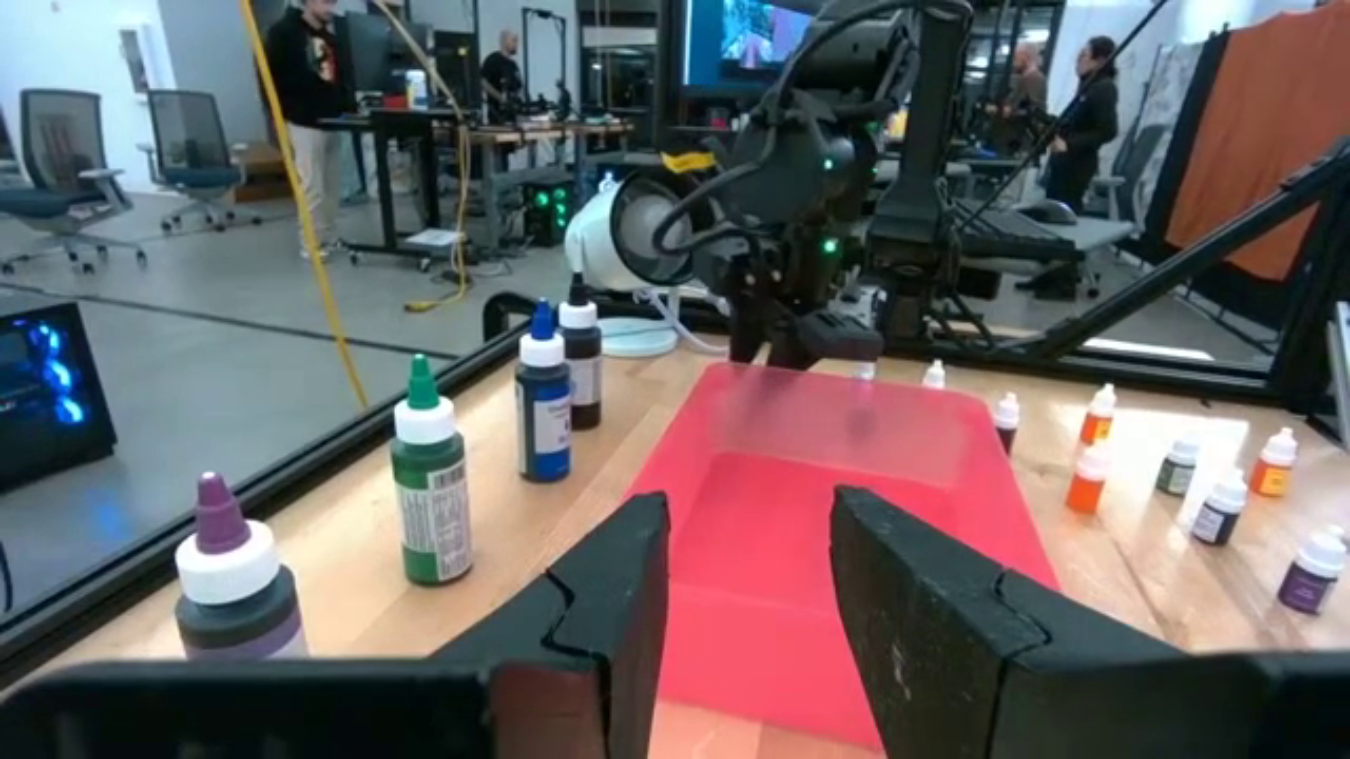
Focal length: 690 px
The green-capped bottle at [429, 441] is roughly 32mm across.
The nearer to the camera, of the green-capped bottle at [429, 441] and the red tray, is the green-capped bottle.
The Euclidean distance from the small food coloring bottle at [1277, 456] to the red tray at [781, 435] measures 341mm.
